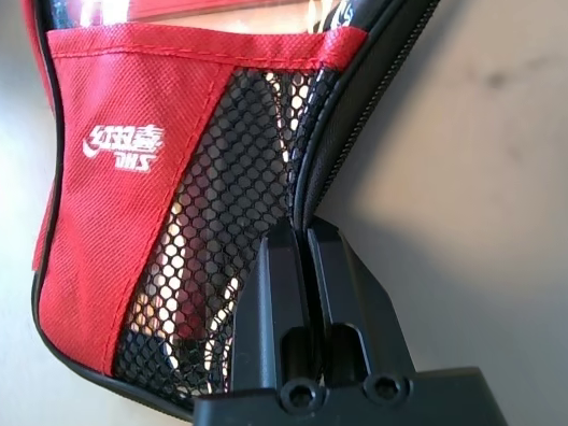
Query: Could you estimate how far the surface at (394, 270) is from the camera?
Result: 136 mm.
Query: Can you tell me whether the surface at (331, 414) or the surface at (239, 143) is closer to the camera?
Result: The surface at (331, 414).
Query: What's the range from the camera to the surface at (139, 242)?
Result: 143 mm.
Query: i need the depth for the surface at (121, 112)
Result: 144 mm.
